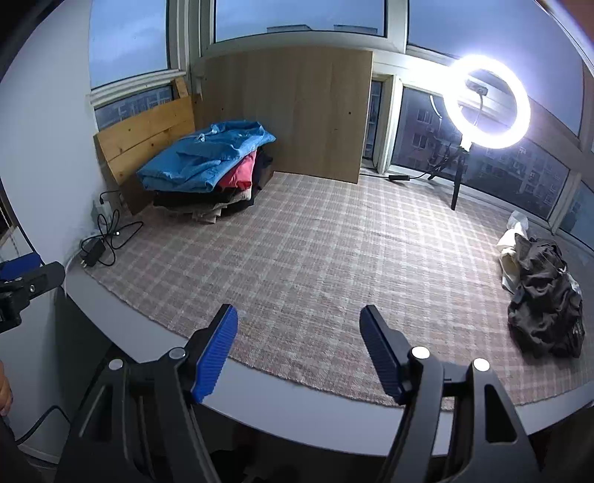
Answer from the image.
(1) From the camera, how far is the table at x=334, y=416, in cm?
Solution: 24.0
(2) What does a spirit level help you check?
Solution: Whether a surface is level or plumb
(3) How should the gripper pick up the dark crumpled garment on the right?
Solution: Pinch a fold of fabric and lift gently
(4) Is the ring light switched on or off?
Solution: Switched on
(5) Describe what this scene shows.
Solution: Two black robot grippers with blue pads reach over a table covered in a checked cloth. A pile of folded clothes sits at the back left, and a dark crumpled garment lies at the right. Behind the table are wooden panels, a lit ring light on a stand, and windows looking out on buildings.
